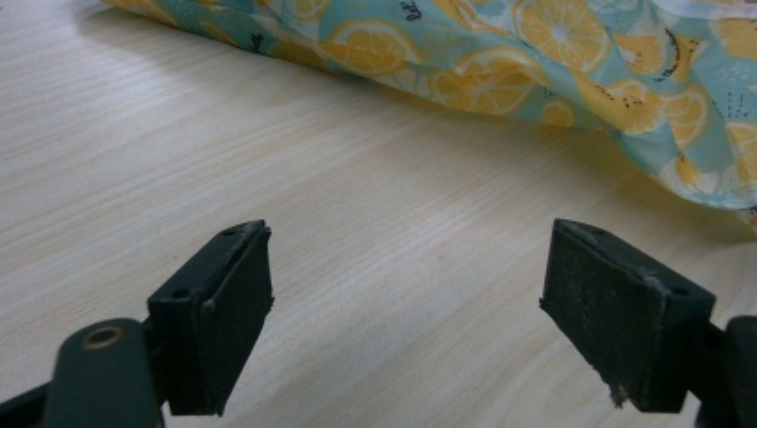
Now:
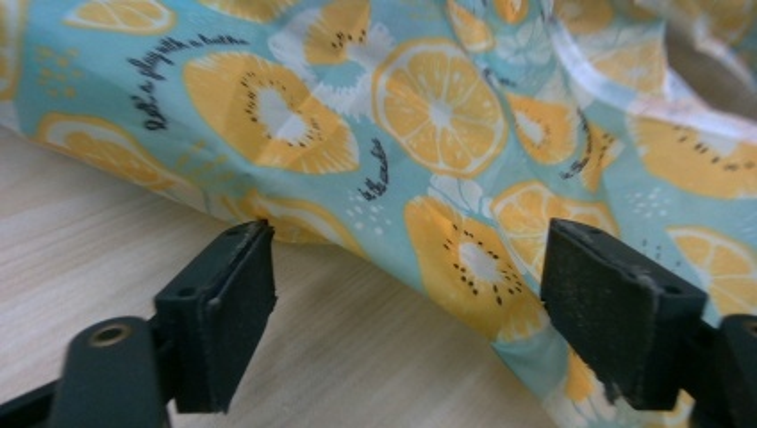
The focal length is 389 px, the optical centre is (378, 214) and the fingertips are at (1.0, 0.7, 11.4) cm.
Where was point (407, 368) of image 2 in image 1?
[548, 191]
